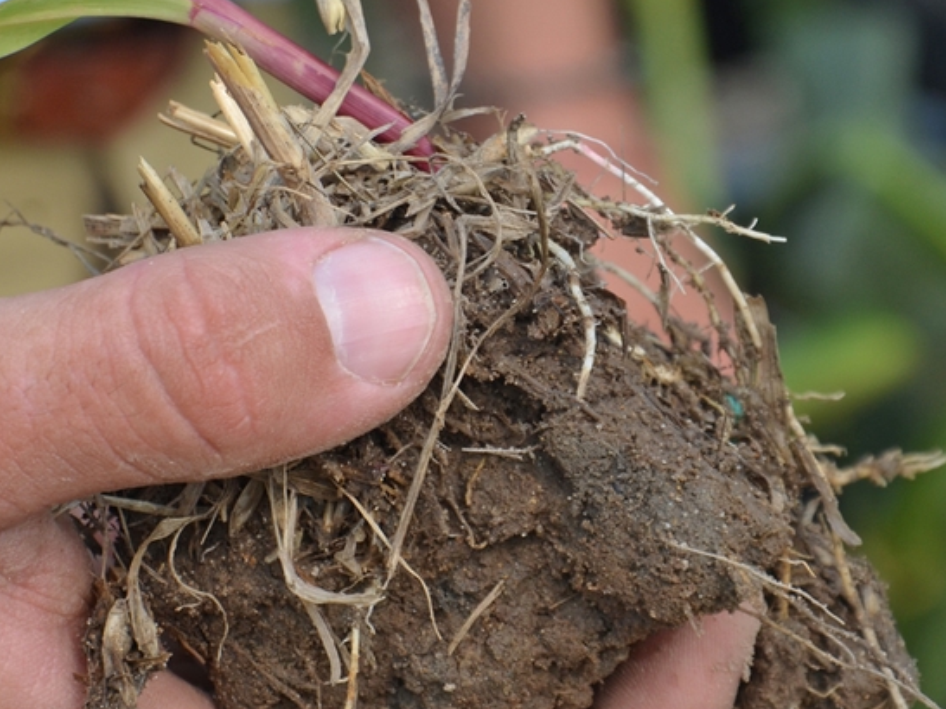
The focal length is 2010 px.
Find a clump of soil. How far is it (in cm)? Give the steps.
Position in the image: (493, 493)
Endpoints: (95, 244), (891, 623)
Span in pixels = sqrt((891 - 95)^2 + (623 - 244)^2) = 882 px
Actual span ≈ 10.5 cm
Depth = focal length * actual span / span in pixels = 2010 * 10.5 / 882 = 23.9 cm
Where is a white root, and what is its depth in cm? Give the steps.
Position in the image: (585, 312)
Endpoints: (566, 249), (583, 396)
Span in pixels = sqrt((583 - 566)^2 + (396 - 249)^2) = 148 px
Actual span ≈ 1.7 cm
Depth = focal length * actual span / span in pixels = 2010 * 1.7 / 148 = 23.1 cm
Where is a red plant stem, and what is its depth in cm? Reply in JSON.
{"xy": [244, 31], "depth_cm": 23.8}
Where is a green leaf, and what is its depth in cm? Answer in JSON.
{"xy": [7, 30], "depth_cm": 23.4}
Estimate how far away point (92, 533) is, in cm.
24.4
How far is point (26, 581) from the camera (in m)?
0.232
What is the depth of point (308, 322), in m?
0.212
